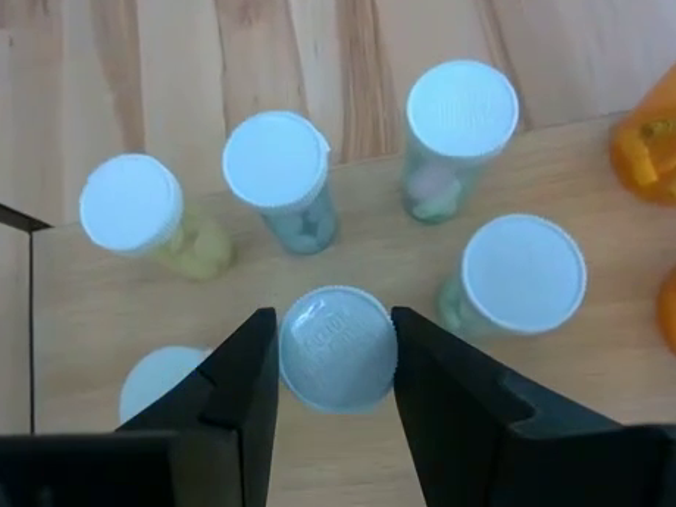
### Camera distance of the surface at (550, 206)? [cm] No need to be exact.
17

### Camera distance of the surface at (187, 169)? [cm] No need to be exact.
24

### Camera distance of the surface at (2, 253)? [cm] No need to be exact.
23

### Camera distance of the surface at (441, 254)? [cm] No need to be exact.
17

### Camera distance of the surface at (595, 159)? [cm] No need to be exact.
18

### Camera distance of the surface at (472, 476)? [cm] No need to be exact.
7

